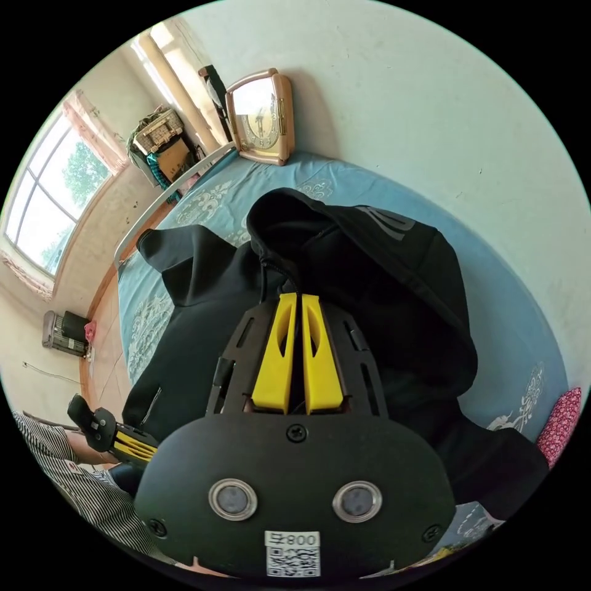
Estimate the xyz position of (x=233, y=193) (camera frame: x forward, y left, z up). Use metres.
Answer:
(0.486, 0.216, 0.357)

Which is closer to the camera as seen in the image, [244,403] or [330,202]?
[244,403]

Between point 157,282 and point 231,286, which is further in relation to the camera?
point 157,282

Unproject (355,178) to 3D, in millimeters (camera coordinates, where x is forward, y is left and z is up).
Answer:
(371, -147, 321)

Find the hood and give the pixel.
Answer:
[369,246]

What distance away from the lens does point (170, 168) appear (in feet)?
3.638

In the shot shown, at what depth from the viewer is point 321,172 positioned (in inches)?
16.06

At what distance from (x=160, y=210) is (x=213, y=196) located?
2.008 metres

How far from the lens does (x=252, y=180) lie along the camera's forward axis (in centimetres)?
48.6

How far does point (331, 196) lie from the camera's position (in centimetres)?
36.7

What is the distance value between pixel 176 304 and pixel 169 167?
1.795 metres

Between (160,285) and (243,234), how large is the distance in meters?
0.307

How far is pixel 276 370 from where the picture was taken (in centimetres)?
7.0

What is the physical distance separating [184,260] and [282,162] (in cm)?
42.9

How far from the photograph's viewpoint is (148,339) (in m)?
0.371

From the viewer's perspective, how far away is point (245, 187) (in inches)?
18.91

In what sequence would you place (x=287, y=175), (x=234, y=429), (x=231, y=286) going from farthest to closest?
(x=287, y=175)
(x=231, y=286)
(x=234, y=429)

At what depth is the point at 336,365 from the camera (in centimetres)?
7.3
